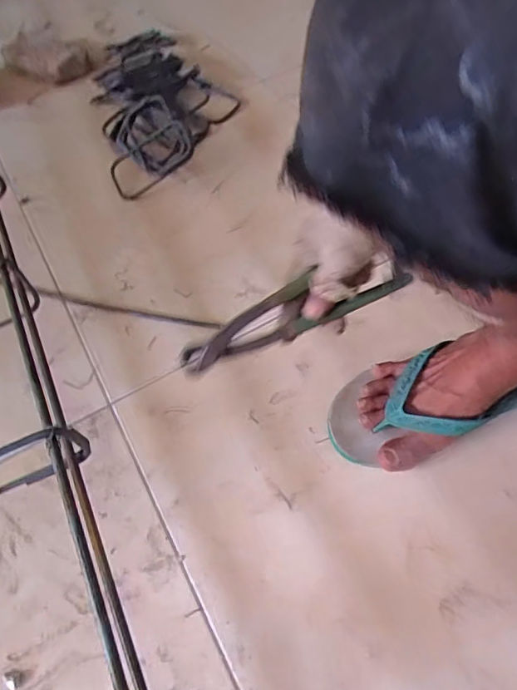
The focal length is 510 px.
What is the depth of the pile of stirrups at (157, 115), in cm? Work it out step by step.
Edge pixels: (122, 199), (229, 91)
Actual size ≈ 25.2 cm
Size in pixels = √((229 − 122)² + (199 − 91)²) = 152 px
Distance from the camera = focal length × actual size ÷ size in pixels = 510 × 25.2 ÷ 152 = 84.6 cm
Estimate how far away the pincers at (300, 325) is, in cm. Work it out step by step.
Edge pixels: (181, 366), (393, 263)
Actual size ≈ 21.3 cm
Size in pixels = √((393 − 181)² + (366 − 263)²) = 236 px
Distance from the camera = focal length × actual size ÷ size in pixels = 510 × 21.3 ÷ 236 = 46.0 cm
